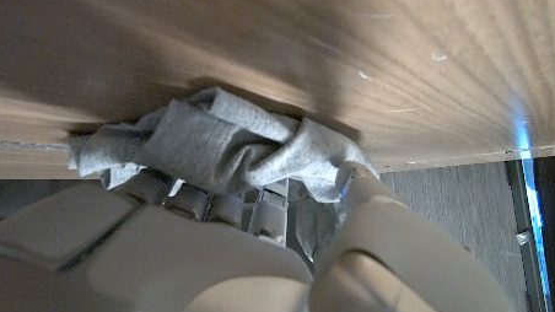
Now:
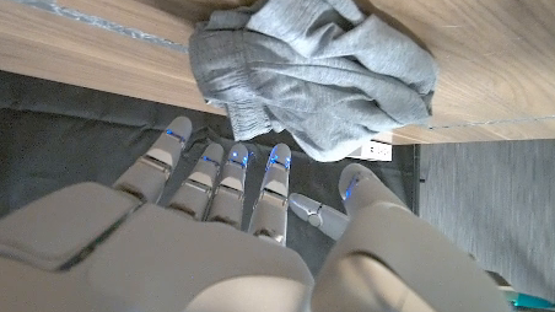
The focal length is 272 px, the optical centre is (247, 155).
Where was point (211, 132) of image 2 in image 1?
hidden
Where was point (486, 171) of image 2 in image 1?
[419, 179]
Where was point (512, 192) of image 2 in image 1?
[443, 195]
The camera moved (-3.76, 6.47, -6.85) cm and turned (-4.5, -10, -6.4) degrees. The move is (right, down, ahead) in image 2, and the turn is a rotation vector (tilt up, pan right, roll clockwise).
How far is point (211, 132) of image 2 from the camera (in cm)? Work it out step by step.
Same point in image 1: hidden, so can't triangulate
Estimated depth ≈ 56.3 cm
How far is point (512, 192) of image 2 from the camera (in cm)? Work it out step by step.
Same point in image 1: (443, 195)
Lens distortion: small
Without the rotation = (443, 195) rotated by (4.5, 10, 6.4) degrees = (517, 206)
Shift in y = 206 - 192 = 14 px
Pixels from centre = 206 - 155 = 51 px
Depth = (focal length × move down - pixels from centre × move ahead) / shift = (272 × 6.47 - 51 × (-6.85)) / 14 = (1759.84 - (-349.35)) / 14 = 2109.19 / 14 = 150.7 cm
